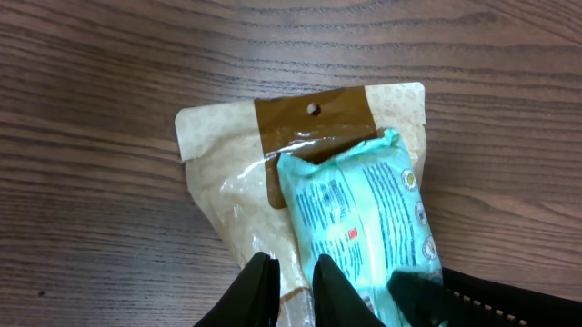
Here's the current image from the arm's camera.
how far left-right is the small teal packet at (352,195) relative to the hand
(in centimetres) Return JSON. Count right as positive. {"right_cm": 3.2}
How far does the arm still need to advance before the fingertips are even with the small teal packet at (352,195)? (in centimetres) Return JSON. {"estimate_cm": 5.8}
